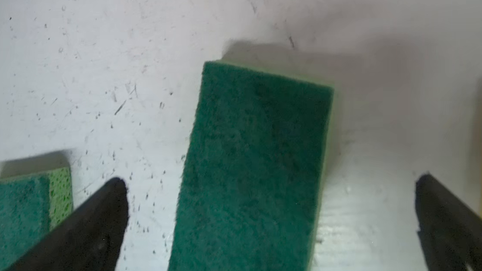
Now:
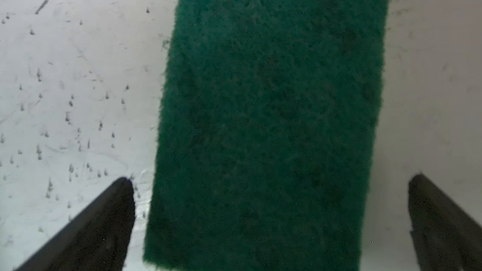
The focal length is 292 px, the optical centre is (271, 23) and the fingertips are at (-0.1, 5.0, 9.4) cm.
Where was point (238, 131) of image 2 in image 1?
[222, 223]
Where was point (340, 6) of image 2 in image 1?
[290, 146]
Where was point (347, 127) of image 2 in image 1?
[290, 233]
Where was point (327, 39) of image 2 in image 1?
[281, 168]
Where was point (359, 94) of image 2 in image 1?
[299, 211]
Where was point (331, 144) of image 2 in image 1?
[280, 243]
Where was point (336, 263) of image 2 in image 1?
out of view
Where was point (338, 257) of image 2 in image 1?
out of view
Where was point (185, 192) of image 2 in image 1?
[188, 259]
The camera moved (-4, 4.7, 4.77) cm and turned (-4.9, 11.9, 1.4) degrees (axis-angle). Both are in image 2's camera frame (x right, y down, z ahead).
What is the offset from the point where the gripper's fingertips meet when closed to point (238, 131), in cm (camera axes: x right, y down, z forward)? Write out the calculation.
Match in image 1: (222, 223)
Lens distortion: small
With the camera's turn undone = (222, 223) rotated by (4.9, -11.9, -1.4) degrees = (166, 200)
Disparity in x = 166 - 238 = -72 px
Pixels from centre = 166 - 271 = -105 px
Depth = (focal length × move right - pixels from centre × move ahead) / disparity = (292 × (-4) - (-105) × 4.77) / (-72) = (-1168 - (-500.85)) / (-72) = -667.15 / (-72) = 9.3 cm
Right of the camera ≈ -1.1 cm
Down from the camera ≈ 3.2 cm
From the fingertips = (right, down, depth) - fingertips = (-1.1, 3.2, 9.3) - (-0.1, 5.0, 9.4) = (-1.0, -1.8, -0.1) cm
Between the fingers? maybe
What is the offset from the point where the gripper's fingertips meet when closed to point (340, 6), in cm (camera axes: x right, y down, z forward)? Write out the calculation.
Match in image 1: (290, 146)
Lens distortion: small, but non-square pixels can throw off triangulation
Depth ≈ 9.1 cm
Right of the camera = (x - centre x) × depth / focal length = (340 - 271) × 9.1 / 292 = 2.2 cm
Down from the camera = (y - centre y) × depth / focal length = (6 - 23) × 9.1 / 292 = -0.5 cm
From the fingertips = (right, down, depth) - fingertips = (2.2, -0.5, 9.1) - (-0.1, 5.0, 9.4) = (2.3, -5.5, -0.3) cm
Between the fingers? no
